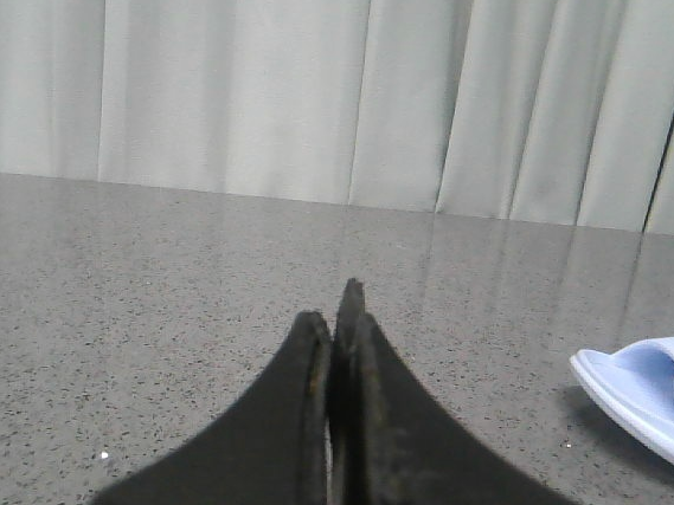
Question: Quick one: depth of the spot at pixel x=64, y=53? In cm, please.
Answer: 67.1

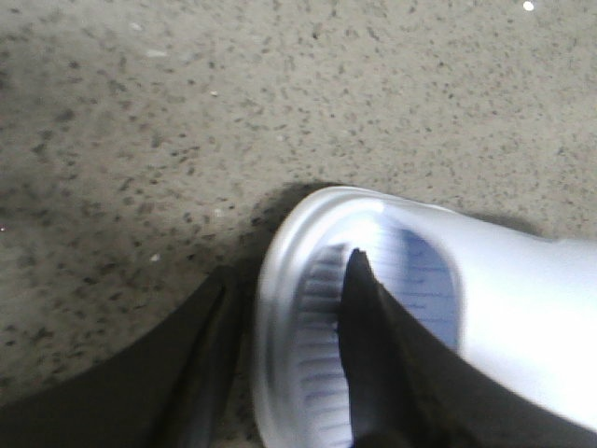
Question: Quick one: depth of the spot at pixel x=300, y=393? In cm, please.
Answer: 12.0

